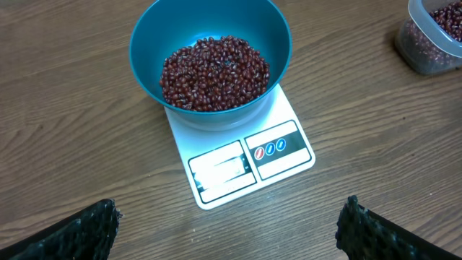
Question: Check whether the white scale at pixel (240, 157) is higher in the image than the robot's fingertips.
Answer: yes

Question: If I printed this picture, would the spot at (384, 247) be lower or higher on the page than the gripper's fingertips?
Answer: lower

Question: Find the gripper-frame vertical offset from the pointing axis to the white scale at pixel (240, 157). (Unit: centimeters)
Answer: 8.2 cm down

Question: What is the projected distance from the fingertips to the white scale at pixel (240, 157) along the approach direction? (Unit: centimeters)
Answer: about 16.9 cm

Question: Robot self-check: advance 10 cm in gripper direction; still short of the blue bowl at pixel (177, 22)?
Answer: yes

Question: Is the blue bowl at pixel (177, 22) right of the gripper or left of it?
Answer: left

